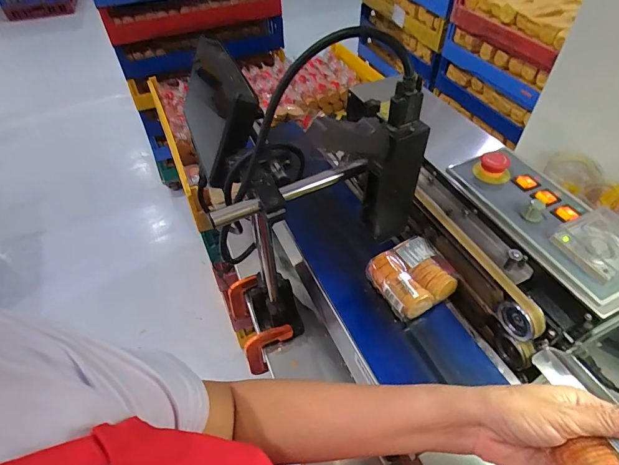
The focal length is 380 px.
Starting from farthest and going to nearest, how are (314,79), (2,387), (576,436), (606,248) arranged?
1. (314,79)
2. (606,248)
3. (576,436)
4. (2,387)

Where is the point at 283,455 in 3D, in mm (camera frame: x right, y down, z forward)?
(-25, 208, 350)

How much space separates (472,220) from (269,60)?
156.5cm

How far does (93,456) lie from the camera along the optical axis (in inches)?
6.73

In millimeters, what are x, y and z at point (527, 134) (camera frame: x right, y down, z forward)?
(522, -235, 903)

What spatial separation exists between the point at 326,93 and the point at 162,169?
47.85 inches

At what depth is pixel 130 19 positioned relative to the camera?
1.63m

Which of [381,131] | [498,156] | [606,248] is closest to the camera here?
[381,131]

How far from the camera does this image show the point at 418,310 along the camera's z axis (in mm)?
471

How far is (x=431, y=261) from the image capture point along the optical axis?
495 mm

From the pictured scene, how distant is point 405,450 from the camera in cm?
31.4

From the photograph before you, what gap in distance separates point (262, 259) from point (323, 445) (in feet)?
1.05

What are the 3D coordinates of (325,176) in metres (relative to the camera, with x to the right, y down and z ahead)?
(0.019, -0.066, 0.443)

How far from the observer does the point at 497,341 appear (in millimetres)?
472

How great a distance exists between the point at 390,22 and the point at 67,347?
2439 mm

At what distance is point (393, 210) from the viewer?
17.74 inches

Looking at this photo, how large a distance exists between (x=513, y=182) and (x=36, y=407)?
55.5 centimetres

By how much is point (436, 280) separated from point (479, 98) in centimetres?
144.2

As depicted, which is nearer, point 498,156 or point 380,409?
point 380,409

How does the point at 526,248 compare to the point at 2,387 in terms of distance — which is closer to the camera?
the point at 2,387

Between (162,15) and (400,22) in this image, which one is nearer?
(162,15)

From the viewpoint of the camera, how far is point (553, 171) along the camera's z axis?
0.83 m

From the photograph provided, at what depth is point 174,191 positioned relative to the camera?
222.4 centimetres
